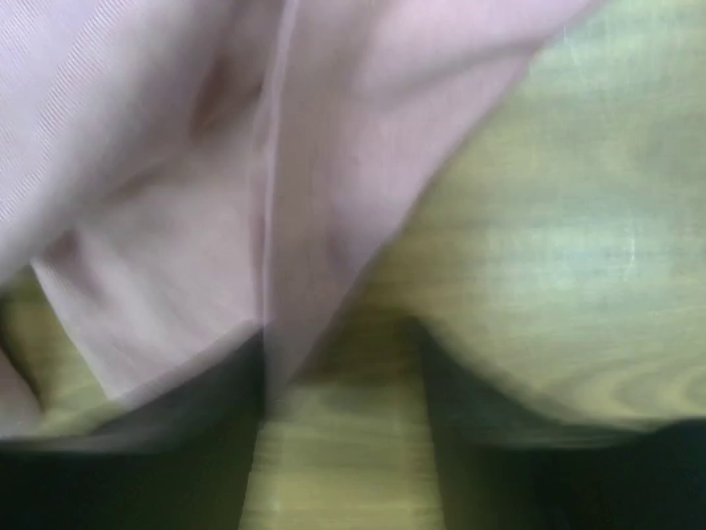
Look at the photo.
**which of the spot at x=155, y=93 and the spot at x=273, y=314 does the camera see from farther away**
the spot at x=273, y=314

**From the camera, how far is the spot at x=204, y=355? (Unit: metres)**
~0.158 m

**I'd like the distance from the camera to the spot at x=89, y=318. (Unit: metres)**
~0.157 m

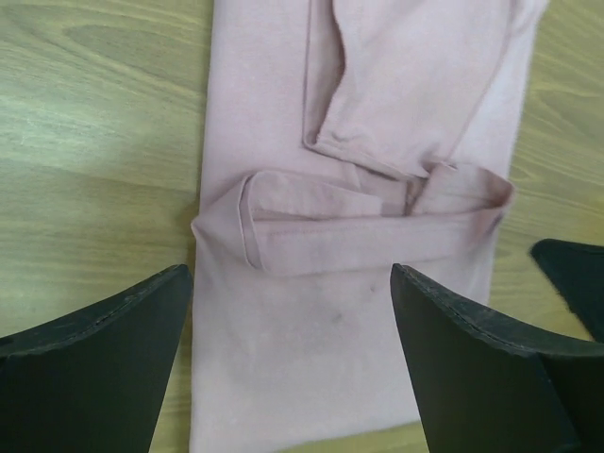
**which of the spot at x=118, y=78 and the spot at x=308, y=419 does the camera see from farther away**
the spot at x=308, y=419

**From the camera, how far is the spot at x=465, y=158? (Unit: metres)**
~0.290 m

**I'd like the distance from the camera to the spot at x=270, y=345. (Unit: metres)**
~0.243 m

